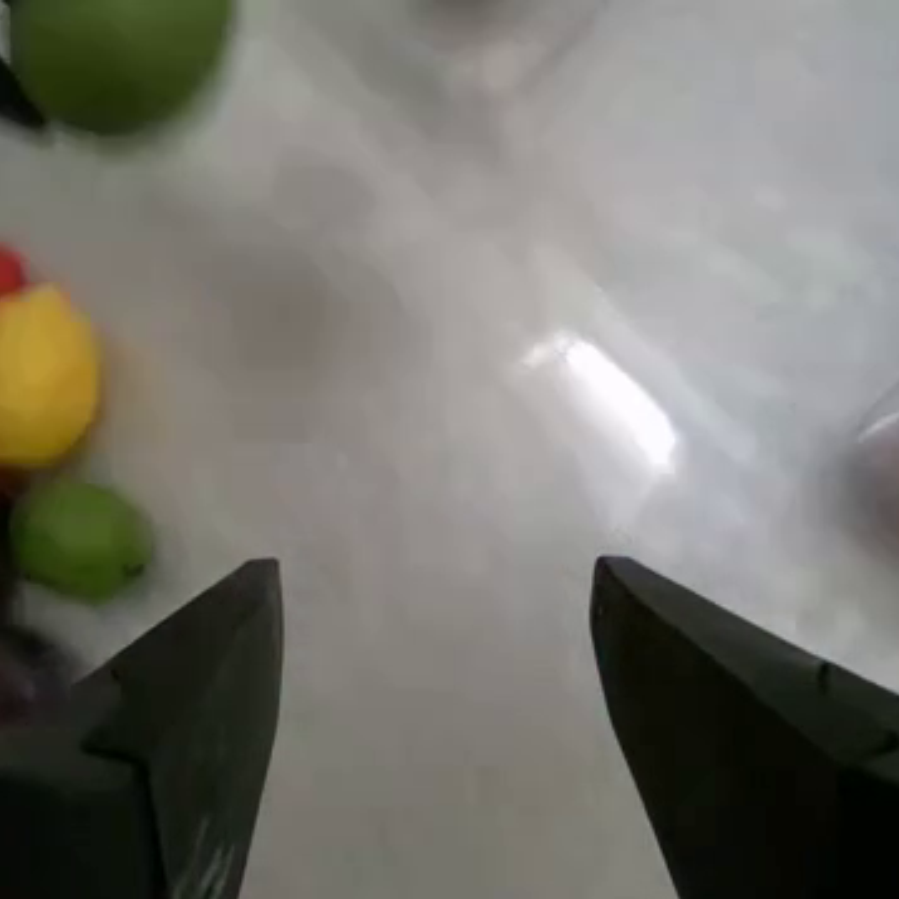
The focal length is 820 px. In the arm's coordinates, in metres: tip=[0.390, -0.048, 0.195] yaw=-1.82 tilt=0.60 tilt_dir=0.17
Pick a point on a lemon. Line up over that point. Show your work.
Lemon: pixel (31, 376)
Going straight down, the gripper lands at: (532, 603)
Gap right in the image: about -0.178 m
Gap up in the image: about 0.082 m
Image right, in the arm's axes = (cos(yaw), sin(yaw)) = (cos(-1.82), sin(-1.82)) = (-0.247, -0.969)
Image up, in the arm's axes = (-sin(yaw), cos(yaw)) = (0.969, -0.247)
Move = gap right * image right + gap up * image up = -0.178 * (-0.247, -0.969) + 0.082 * (0.969, -0.247) = (0.123, 0.152) m
Goal = tip + move = (0.390, -0.048) + (0.123, 0.152) = (0.513, 0.104) m
Length of the move = sqrt(0.123^2 + 0.152^2) = 0.196 m
Lined up before the move (within 0.02 m)? 0.196 >= 0.02, so no
